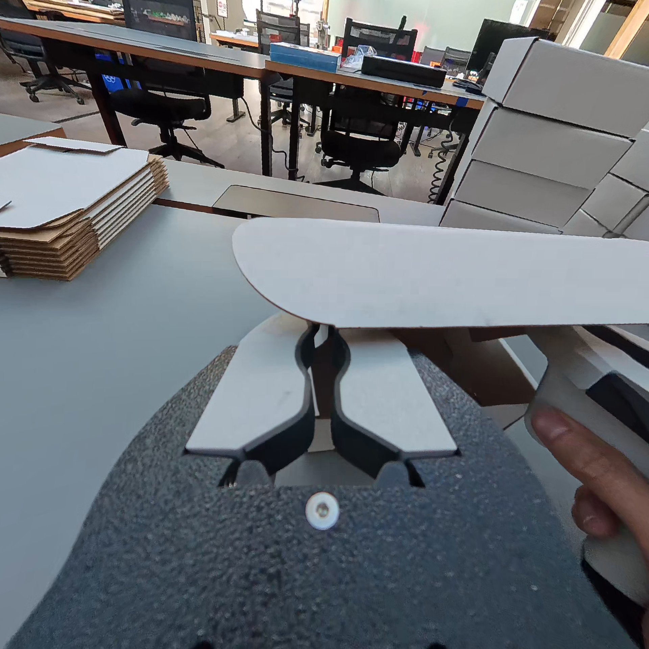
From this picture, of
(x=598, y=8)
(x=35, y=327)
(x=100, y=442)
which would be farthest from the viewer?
(x=598, y=8)

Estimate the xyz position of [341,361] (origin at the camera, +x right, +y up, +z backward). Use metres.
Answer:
(0.006, -0.014, -0.101)

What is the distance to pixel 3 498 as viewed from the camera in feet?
0.478

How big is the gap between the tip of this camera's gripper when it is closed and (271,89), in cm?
407.9

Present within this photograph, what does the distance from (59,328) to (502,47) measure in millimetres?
573

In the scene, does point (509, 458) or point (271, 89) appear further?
point (271, 89)

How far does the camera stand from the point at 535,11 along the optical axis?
189.30 inches

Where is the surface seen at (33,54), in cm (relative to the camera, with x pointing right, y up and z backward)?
(-305.7, 284.3, -286.5)

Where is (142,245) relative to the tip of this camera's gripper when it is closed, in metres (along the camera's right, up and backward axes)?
(-0.210, 0.080, -0.170)

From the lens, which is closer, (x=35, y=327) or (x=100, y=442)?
(x=100, y=442)

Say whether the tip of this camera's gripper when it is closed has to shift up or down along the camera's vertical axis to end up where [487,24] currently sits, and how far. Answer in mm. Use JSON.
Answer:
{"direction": "up", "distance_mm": 3217}

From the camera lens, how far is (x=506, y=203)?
381mm

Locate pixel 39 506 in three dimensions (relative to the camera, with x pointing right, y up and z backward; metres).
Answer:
(-0.152, -0.097, -0.145)

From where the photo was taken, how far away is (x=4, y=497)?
0.480ft

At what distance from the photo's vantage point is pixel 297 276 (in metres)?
0.090

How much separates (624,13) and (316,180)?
6606 mm

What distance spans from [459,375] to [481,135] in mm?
315

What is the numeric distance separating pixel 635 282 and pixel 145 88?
2786mm

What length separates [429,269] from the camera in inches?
3.86

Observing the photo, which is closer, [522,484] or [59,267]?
[522,484]

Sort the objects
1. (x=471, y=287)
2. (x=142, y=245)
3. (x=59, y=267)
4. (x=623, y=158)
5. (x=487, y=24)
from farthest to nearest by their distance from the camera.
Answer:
(x=487, y=24) > (x=623, y=158) > (x=142, y=245) > (x=59, y=267) > (x=471, y=287)

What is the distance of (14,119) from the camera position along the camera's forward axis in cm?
45.8

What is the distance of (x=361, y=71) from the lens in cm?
134.8

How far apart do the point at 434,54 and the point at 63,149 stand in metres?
6.350

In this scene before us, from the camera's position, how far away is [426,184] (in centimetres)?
281.2

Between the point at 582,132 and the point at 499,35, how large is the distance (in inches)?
168.07

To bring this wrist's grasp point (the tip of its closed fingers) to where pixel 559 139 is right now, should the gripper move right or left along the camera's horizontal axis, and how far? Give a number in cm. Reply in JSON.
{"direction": "right", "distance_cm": 27.3}
